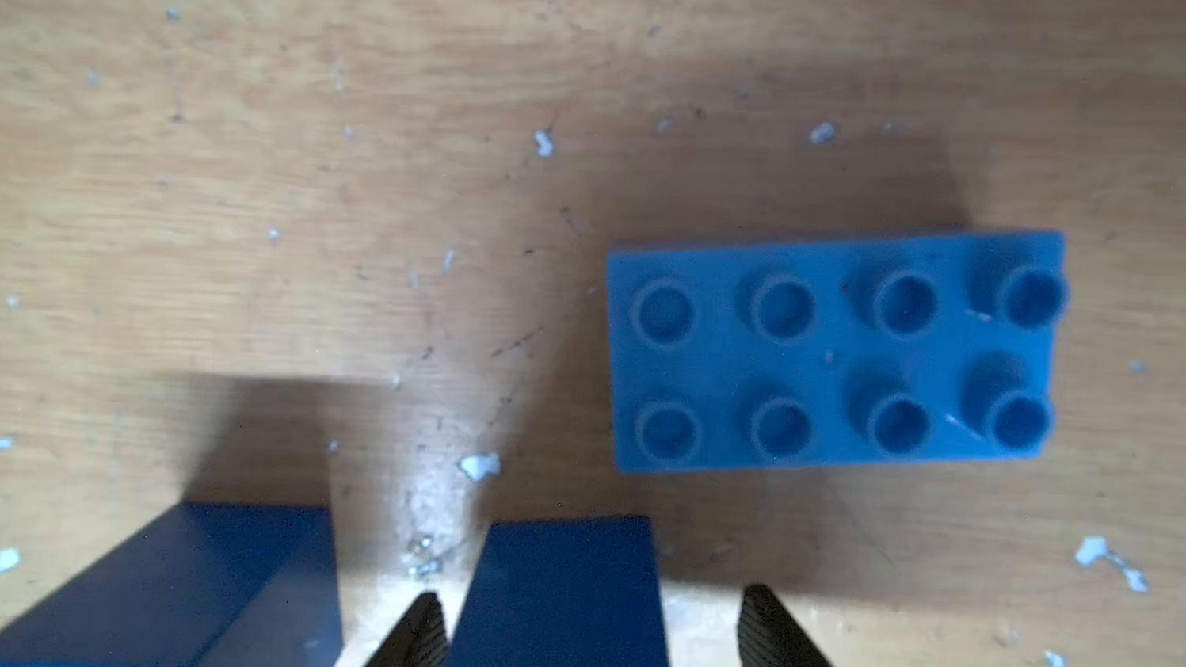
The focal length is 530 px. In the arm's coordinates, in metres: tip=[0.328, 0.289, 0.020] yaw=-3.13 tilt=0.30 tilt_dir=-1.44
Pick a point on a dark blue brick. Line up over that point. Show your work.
Dark blue brick: at (558, 651)
Spot straight below the gripper: (582, 619)
Offset right in the image ≈ -0.003 m
Offset up in the image ≈ 0.012 m, after correcting for the viewing angle (in raw pixels, the point is below the landing spot)
Image right, in the arm's axes = (cos(yaw), sin(yaw)) = (cos(-3.13), sin(-3.13)) = (-1.000, -0.012)
Image up, in the arm's axes = (-sin(yaw), cos(yaw)) = (0.012, -1.000)
Move = offset right * image right + offset up * image up = -0.003 * (-1.000, -0.012) + 0.012 * (0.012, -1.000) = (0.003, -0.012) m
Target = tip + move = (0.328, 0.289) + (0.003, -0.012) = (0.331, 0.277) m
Distance to move = sqrt(0.003^2 + (-0.012)^2) = 0.012 m
Lined up before the move (within 0.02 m)? 0.012 < 0.02, so yes
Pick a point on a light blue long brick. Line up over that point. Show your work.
Light blue long brick: at (833, 350)
Spot straight below the gripper: (582, 619)
Offset right in the image ≈ 0.036 m
Offset up in the image ≈ 0.049 m
Image right, in the arm's axes = (cos(yaw), sin(yaw)) = (cos(-3.13), sin(-3.13)) = (-1.000, -0.012)
Image up, in the arm's axes = (-sin(yaw), cos(yaw)) = (0.012, -1.000)
Move = offset right * image right + offset up * image up = 0.036 * (-1.000, -0.012) + 0.049 * (0.012, -1.000) = (-0.035, -0.049) m
Target = tip + move = (0.328, 0.289) + (-0.035, -0.049) = (0.293, 0.240) m
Distance to move = sqrt((-0.035)^2 + (-0.049)^2) = 0.060 m
Lined up before the move (within 0.02 m)? 0.060 >= 0.02, so no
